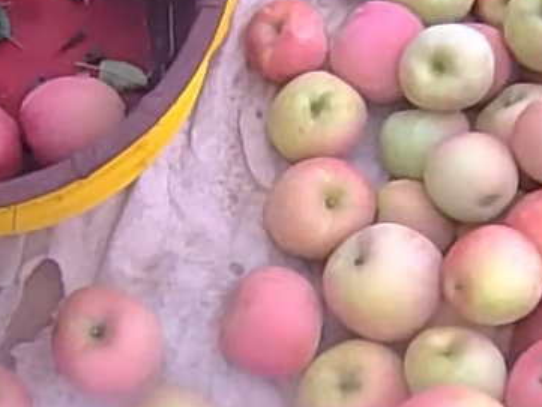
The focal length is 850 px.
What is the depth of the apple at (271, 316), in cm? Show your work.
Opposite edges: (272, 265), (273, 381)
Real size ≈ 9.0 cm
Size in pixels = √((273 − 272)² + (381 − 265)²) = 116 px
Distance = focal length × real size ÷ size in pixels = 850 × 9.0 ÷ 116 = 65.9 cm
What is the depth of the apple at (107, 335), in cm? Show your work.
Opposite edges: (51, 341), (162, 341)
Real size ≈ 8.6 cm
Size in pixels = 162 − 51 = 111 px
Distance = focal length × real size ÷ size in pixels = 850 × 8.6 ÷ 111 = 65.9 cm
